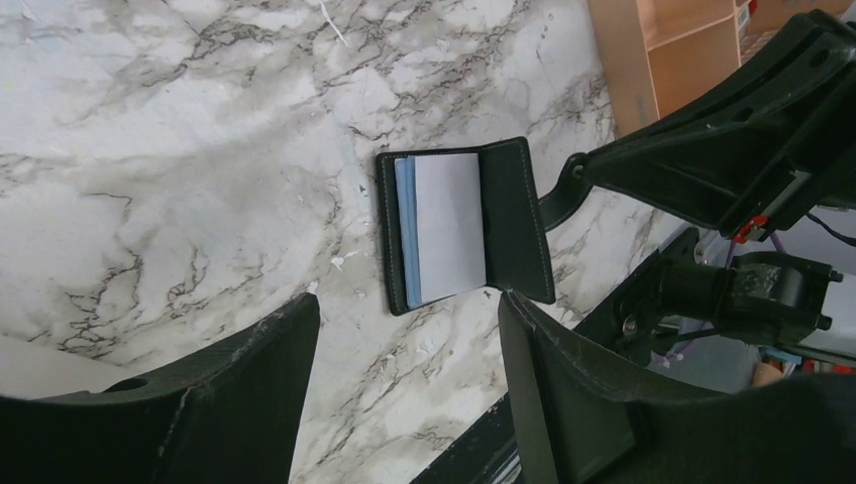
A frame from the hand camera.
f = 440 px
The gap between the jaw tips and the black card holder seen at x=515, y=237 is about one hundred fifty-two millimetres.
